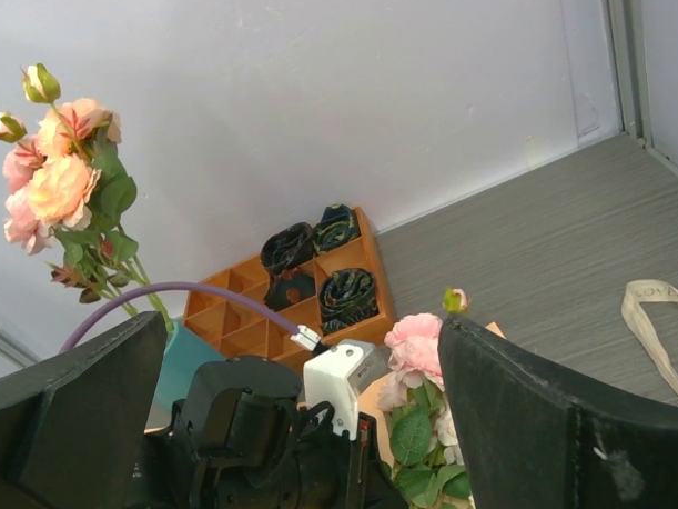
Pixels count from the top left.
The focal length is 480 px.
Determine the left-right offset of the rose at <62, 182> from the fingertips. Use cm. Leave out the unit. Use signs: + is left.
20.4
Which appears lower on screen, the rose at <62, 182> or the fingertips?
The fingertips.
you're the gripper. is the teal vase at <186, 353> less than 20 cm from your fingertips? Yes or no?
No.
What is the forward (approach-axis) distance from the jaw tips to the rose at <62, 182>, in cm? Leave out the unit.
23.4
